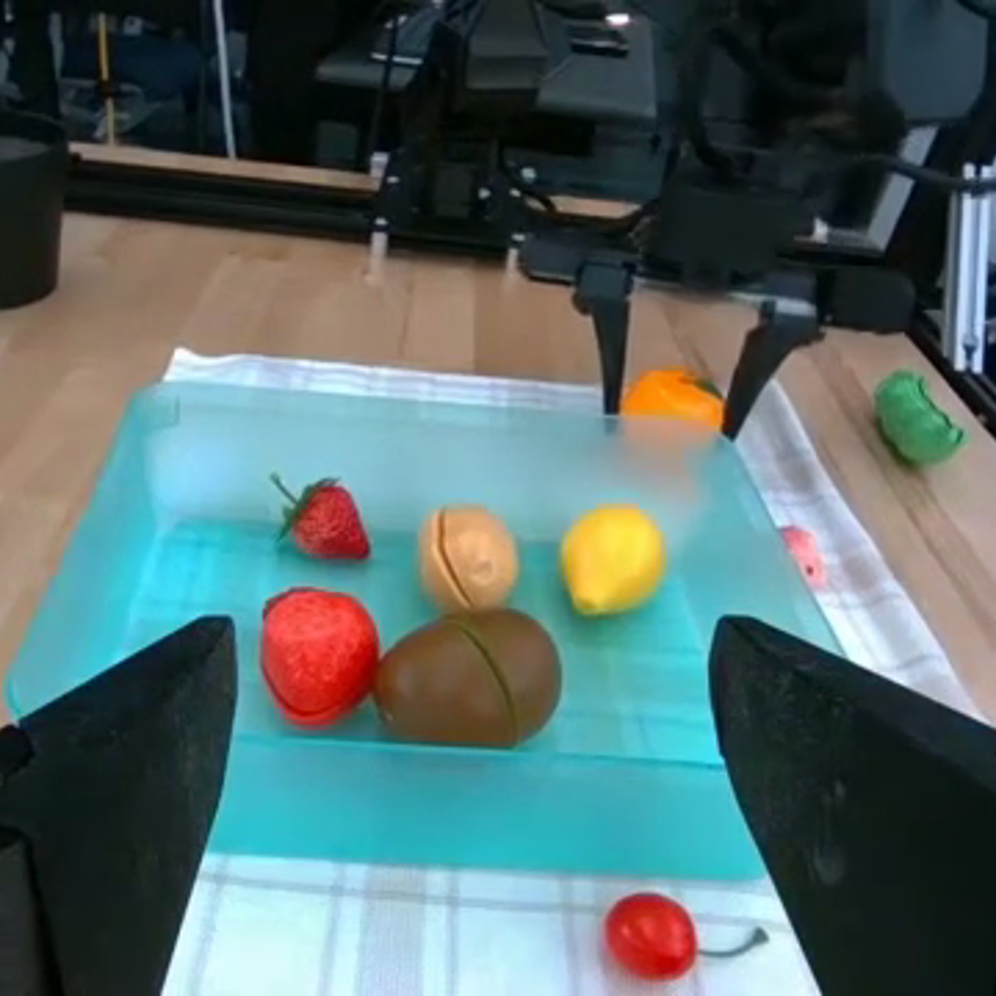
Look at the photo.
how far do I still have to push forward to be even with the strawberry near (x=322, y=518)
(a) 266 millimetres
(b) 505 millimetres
a
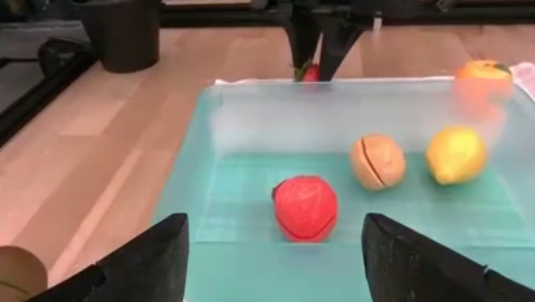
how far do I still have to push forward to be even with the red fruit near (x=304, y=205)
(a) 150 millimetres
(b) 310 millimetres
a
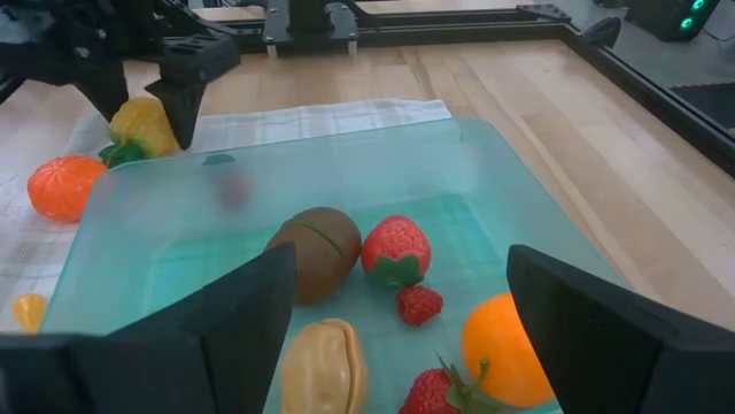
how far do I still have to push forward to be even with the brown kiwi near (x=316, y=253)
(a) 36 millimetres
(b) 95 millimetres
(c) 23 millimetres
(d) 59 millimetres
b
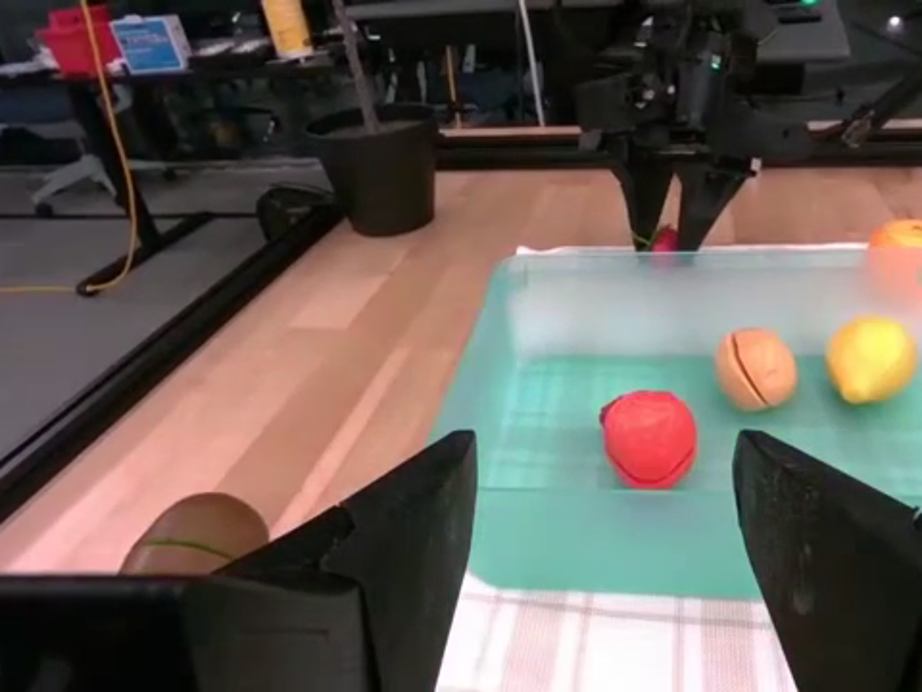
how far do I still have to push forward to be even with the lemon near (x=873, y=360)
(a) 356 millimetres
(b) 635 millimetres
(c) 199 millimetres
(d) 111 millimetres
c
